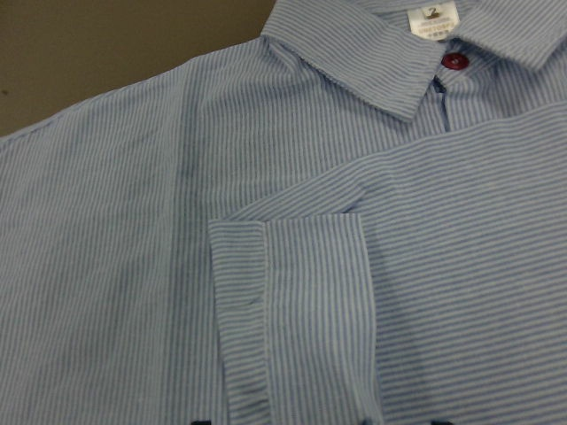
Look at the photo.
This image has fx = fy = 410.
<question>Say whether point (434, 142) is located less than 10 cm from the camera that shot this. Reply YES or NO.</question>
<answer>NO</answer>
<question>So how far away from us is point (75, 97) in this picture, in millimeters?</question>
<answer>258 mm from the camera.</answer>
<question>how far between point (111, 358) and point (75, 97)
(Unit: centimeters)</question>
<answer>Somewhere around 16.6 cm.</answer>
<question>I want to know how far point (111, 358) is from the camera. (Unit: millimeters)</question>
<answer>I'd estimate 180 mm.</answer>
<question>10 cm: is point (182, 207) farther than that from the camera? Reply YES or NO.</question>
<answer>YES</answer>
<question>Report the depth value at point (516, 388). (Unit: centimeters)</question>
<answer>I'd say 14.5 cm.</answer>
